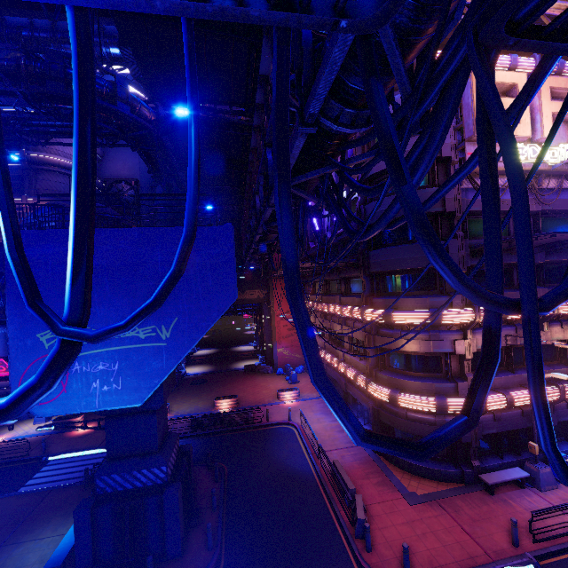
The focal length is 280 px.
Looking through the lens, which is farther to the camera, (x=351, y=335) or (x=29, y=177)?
(x=29, y=177)

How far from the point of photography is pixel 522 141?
14992 mm

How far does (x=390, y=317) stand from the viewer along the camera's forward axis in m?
16.1

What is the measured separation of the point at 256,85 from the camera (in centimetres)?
1072

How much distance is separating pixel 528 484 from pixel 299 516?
12.1m

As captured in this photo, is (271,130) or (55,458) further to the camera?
(55,458)

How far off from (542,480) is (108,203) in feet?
159

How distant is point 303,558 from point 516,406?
13.7m

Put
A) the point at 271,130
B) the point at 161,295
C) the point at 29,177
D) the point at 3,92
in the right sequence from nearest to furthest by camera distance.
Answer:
the point at 161,295 < the point at 271,130 < the point at 3,92 < the point at 29,177

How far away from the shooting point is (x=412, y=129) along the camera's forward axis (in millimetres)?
3723

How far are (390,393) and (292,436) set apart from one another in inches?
363

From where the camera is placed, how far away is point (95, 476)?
1205 cm

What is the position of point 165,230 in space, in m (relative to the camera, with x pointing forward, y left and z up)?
(10.00, 4.17, 1.89)

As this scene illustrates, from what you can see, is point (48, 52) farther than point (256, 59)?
Yes

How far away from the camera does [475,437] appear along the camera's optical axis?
15.2 metres

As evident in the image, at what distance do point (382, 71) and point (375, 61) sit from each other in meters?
3.37

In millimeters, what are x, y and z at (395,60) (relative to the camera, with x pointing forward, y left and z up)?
(3533, -1386, 2777)

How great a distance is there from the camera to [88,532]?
11383 millimetres

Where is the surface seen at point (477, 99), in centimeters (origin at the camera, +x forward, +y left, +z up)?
(187, -128, 122)

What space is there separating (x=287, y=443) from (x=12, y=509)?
15.9 metres

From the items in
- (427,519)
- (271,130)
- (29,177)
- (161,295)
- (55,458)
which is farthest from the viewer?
(29,177)

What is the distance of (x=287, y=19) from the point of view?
4.61 ft

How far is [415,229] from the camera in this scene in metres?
1.50
